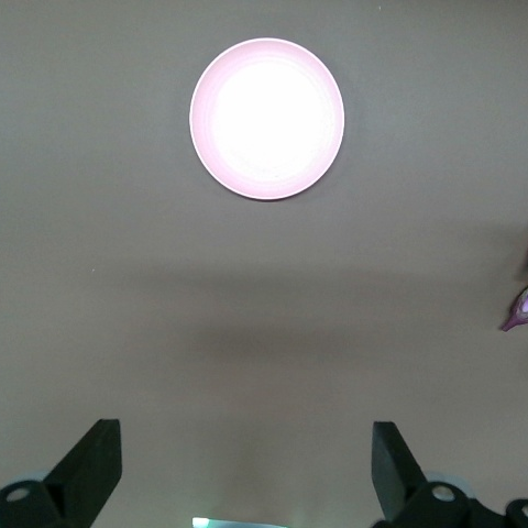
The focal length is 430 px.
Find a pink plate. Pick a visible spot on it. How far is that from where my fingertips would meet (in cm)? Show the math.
Where the fingertips would meet: at (248, 430), depth ≈ 16.4 cm
Pink plate: at (267, 114), depth ≈ 55.3 cm
Forward = object depth - fingertip depth = 55.3 - 16.4 = 38.9 cm
Right of the fingertips ≈ 0.1 cm
Down from the fingertips ≈ -26.2 cm
Total distance = √(forward² + right² + down²) = √(38.9² + 0.1² + (-26.2)²) = 46.9 cm
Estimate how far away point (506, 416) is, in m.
0.645
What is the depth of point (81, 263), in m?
0.607
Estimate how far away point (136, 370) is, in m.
0.639
